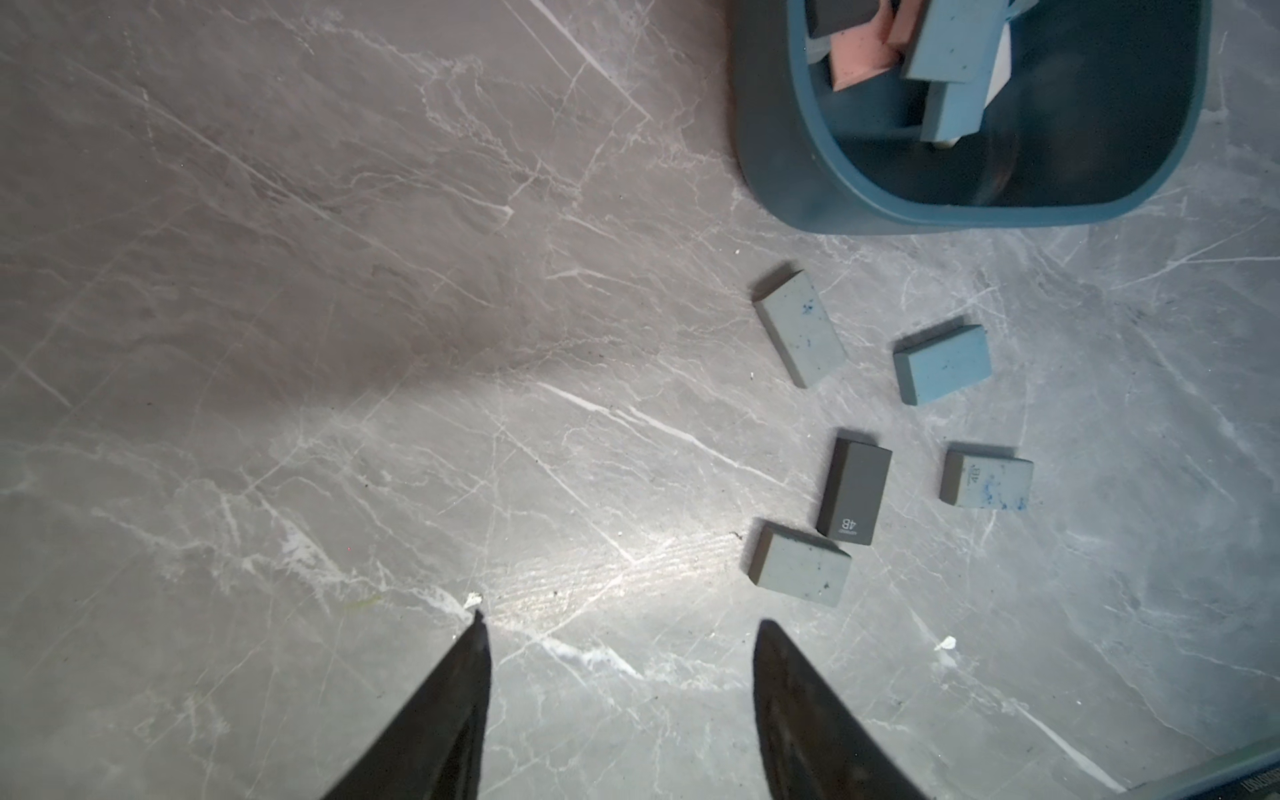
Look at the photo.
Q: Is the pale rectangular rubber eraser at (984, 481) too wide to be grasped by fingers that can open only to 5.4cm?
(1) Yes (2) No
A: 2
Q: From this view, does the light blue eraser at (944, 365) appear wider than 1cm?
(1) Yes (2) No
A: 1
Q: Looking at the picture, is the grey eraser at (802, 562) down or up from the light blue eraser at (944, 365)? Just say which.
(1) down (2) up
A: 1
